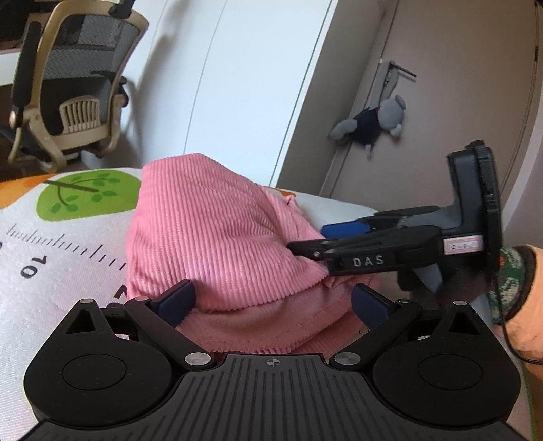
* **lens-to-point column 332, row 177 distance (cm):** 120.8
* **camera depth of point column 227, row 49 (cm):** 67.7
* **point column 244, row 362 camera range (cm):** 5.9
* **camera-to-point column 120, row 92 distance (cm):** 83.4
* **depth at point column 58, row 177 (cm):** 25.2
* **distance camera to point column 215, row 237 (cm):** 16.2
* **point column 94, row 116 camera range (cm):** 70.1
